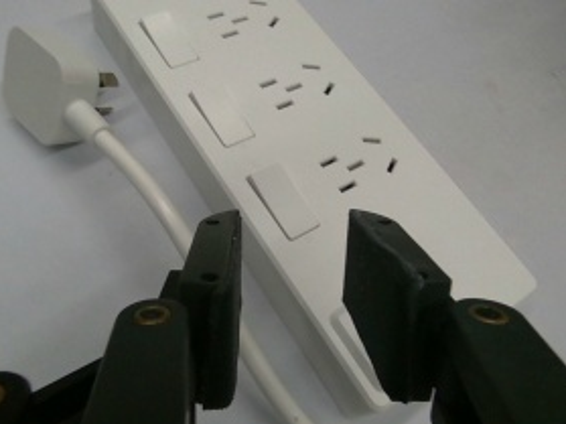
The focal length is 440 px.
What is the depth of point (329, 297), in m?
0.148
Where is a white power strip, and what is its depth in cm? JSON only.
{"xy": [297, 151], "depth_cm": 17.1}
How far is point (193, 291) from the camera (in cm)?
7.6
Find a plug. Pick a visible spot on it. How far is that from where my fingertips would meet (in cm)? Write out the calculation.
Where the fingertips would meet: at (301, 272), depth ≈ 11.4 cm
Plug: at (53, 78), depth ≈ 15.6 cm
Ahead = object depth − fingertip depth = 15.6 − 11.4 = 4.2 cm
Right of the fingertips ≈ -8.4 cm
Down from the fingertips ≈ -6.6 cm
Distance = √(ahead² + right² + down²) = √(4.2² + (-8.4)² + (-6.6)²) = 11.5 cm
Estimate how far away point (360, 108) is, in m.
0.186
